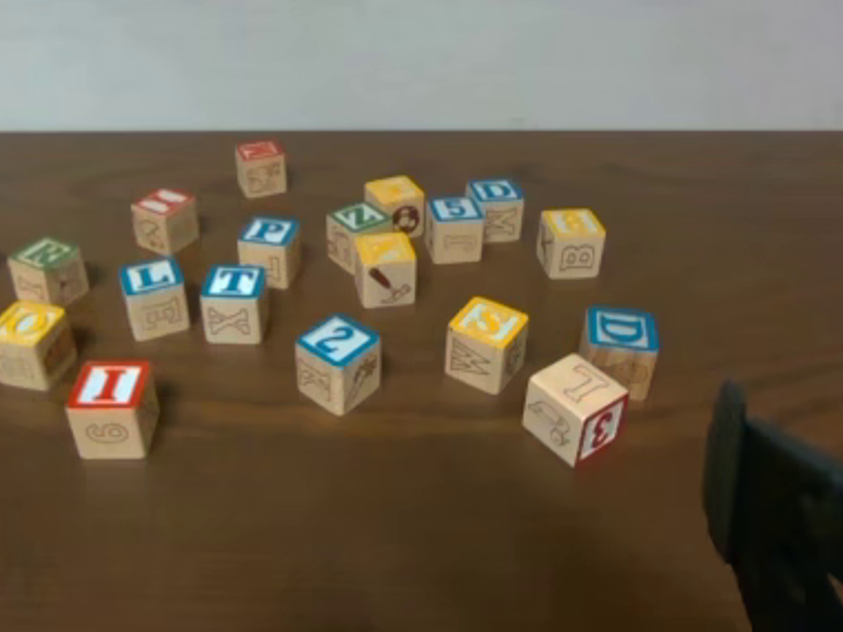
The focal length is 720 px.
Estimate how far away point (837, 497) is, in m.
0.073
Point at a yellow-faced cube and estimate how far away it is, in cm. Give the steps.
Position in the image: (484, 355)
Edge pixels: (469, 385), (501, 305)
Size in pixels = √((501 − 469)² + (385 − 305)²) = 86 px
True size ≈ 4.2 cm
Distance from the camera = focal length × true size ÷ size in pixels = 720 × 4.2 ÷ 86 = 35.2 cm
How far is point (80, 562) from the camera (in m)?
0.274
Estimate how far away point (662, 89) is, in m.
0.601
